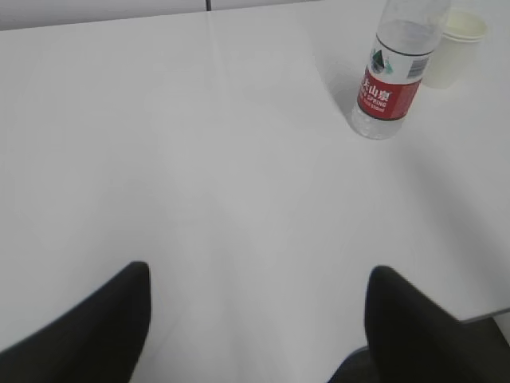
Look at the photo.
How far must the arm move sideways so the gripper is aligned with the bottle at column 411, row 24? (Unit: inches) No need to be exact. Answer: right: 6 inches
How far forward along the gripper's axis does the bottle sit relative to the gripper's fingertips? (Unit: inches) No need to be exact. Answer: about 11 inches
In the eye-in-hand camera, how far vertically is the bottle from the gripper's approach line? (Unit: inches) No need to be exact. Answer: up: 3 inches
